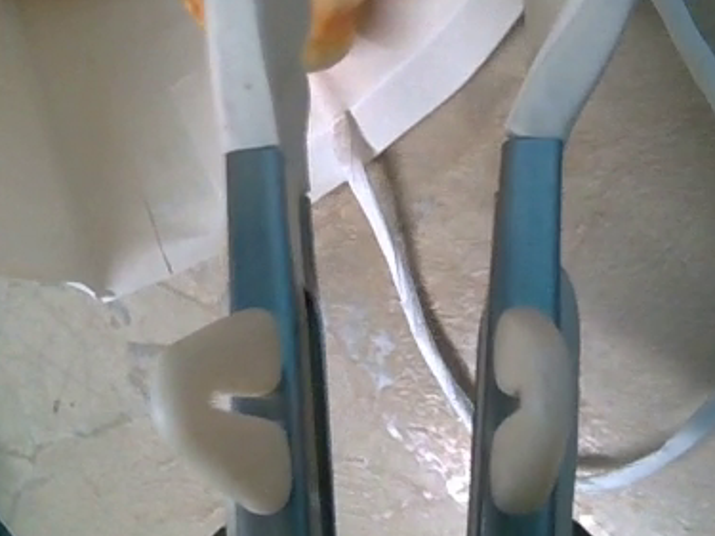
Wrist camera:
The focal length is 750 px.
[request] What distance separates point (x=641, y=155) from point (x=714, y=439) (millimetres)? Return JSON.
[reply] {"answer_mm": 54}
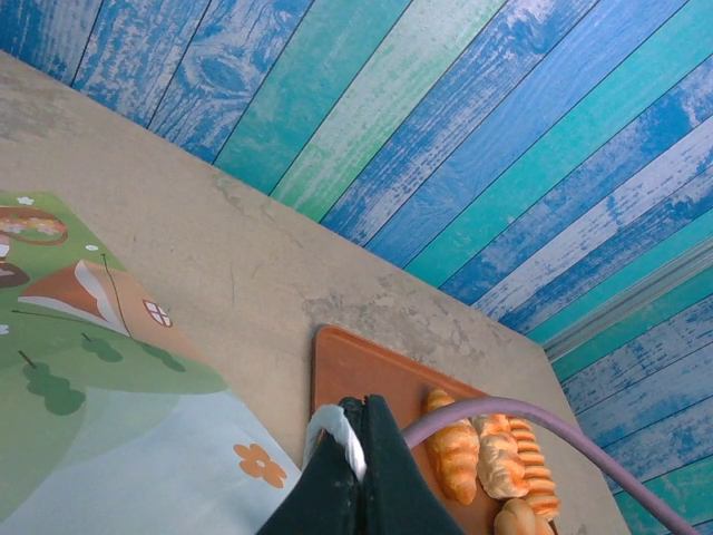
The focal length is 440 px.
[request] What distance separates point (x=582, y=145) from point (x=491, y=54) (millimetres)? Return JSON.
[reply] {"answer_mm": 222}
